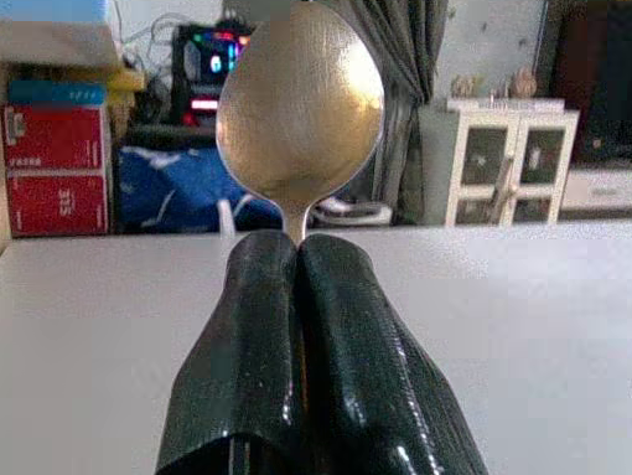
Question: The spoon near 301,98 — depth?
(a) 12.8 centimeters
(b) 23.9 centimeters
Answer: a

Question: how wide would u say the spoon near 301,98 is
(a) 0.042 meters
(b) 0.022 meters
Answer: a

